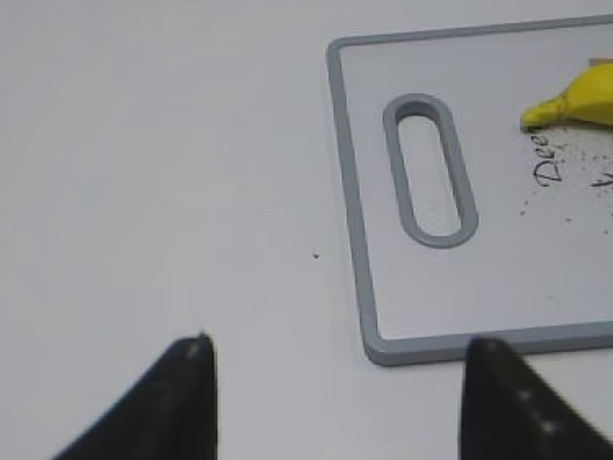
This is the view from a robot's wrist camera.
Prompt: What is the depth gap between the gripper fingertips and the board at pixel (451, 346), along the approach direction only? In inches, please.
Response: 8.7 inches

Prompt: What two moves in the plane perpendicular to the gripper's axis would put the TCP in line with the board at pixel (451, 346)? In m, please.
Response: right by 0.055 metres, down by 0.127 metres

